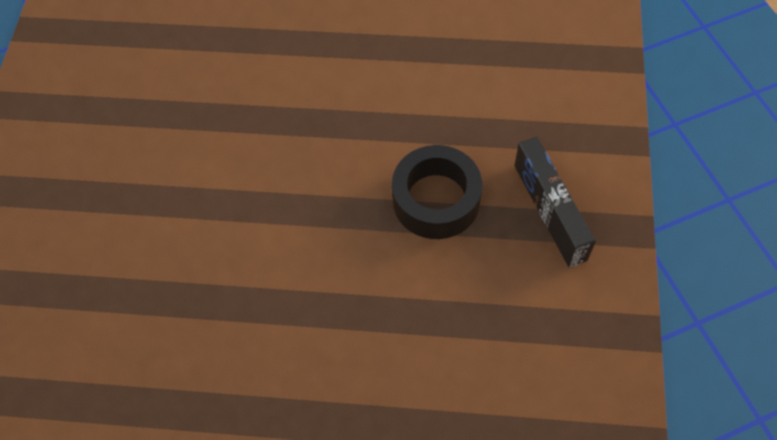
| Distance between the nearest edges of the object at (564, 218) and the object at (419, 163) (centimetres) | 2.5 |
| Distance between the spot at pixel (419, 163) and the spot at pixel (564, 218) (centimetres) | 8.3 |
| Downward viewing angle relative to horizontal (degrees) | 62 |
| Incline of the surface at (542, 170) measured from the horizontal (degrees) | 0 |
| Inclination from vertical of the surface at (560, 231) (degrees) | 0 |
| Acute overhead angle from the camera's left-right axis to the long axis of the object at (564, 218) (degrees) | 69 |
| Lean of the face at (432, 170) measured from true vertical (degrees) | 0 |
